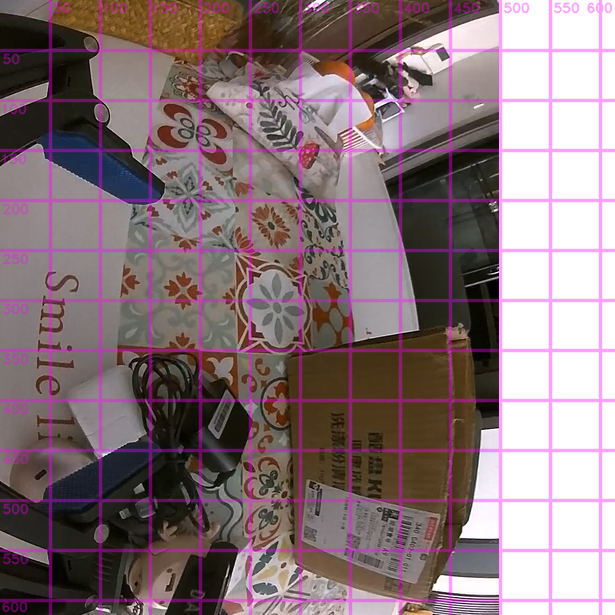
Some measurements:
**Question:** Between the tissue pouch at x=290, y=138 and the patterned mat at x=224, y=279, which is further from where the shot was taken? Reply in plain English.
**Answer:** The more distant is the tissue pouch.

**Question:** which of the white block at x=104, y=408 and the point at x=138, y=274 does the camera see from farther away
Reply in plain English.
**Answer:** The point at x=138, y=274 is farther.

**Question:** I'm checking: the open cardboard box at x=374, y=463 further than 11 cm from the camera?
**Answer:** Yes

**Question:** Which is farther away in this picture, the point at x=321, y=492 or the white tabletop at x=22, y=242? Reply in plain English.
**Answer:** The more distant is the point at x=321, y=492.

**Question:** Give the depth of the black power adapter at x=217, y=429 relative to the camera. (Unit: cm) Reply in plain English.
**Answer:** That's 16.8 cm.

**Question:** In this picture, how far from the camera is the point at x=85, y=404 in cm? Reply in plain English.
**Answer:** 13.4 cm, roughly.

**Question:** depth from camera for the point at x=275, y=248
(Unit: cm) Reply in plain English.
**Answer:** Its depth is about 30.2 cm.

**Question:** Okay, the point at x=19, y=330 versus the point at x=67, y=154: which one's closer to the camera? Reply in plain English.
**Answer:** The point at x=67, y=154 is nearer the lens.

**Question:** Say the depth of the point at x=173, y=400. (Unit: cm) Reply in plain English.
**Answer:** It's roughly 17.0 cm from the lens.

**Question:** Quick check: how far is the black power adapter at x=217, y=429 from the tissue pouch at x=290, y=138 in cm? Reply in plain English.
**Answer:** Approximately 33.0 cm.

